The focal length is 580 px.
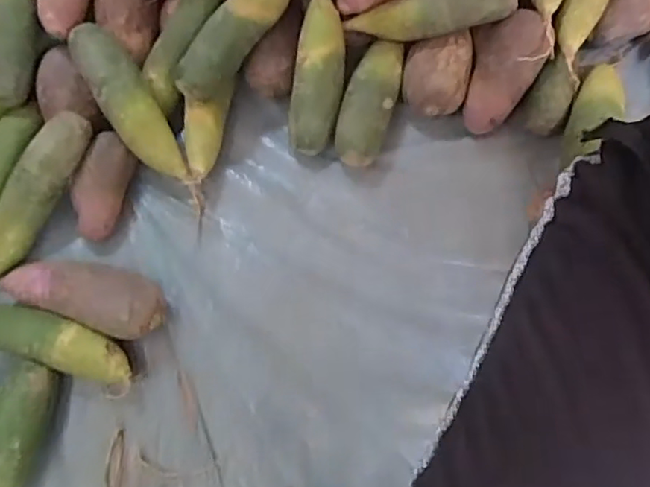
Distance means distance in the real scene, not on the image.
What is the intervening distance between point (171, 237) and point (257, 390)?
20.2 cm

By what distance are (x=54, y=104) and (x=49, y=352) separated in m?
0.28

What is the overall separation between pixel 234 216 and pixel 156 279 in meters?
0.11

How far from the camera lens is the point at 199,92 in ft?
2.15

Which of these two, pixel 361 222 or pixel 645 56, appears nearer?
pixel 361 222

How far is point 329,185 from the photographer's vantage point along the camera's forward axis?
706 mm

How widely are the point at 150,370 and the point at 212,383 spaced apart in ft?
0.23

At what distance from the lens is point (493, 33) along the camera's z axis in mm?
673

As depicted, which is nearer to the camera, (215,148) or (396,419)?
(396,419)

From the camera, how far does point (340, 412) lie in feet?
2.04

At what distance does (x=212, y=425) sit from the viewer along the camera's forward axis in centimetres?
62.6

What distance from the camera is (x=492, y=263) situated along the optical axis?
660 mm

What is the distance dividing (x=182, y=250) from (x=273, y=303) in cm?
12.3

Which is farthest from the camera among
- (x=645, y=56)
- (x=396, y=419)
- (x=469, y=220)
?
(x=645, y=56)

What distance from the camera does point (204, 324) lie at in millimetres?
655

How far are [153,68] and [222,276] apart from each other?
0.26 meters

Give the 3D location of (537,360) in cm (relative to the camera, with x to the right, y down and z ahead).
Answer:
(11.8, 6.5, 31.5)

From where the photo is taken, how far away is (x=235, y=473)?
2.003 ft

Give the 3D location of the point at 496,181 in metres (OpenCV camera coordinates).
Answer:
(0.207, -0.075, 0.689)

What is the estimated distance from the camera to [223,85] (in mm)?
677

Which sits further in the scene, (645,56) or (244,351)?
(645,56)

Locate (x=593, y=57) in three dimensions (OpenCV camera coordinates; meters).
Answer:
(0.354, -0.245, 0.745)

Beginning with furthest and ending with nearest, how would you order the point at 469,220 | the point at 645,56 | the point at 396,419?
1. the point at 645,56
2. the point at 469,220
3. the point at 396,419
